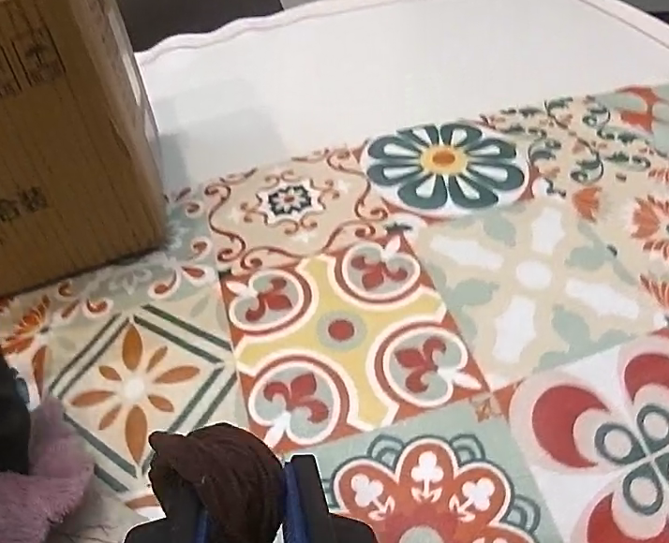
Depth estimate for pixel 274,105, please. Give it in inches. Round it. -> 16 in
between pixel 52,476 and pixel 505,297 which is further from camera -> Pixel 505,297
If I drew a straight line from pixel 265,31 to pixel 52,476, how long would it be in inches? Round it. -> 18 in
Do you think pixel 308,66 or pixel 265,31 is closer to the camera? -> Pixel 308,66
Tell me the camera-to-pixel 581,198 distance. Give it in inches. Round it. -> 11 in
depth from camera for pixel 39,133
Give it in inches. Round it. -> 9 in
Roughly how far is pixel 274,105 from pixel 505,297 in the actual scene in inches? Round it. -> 9 in
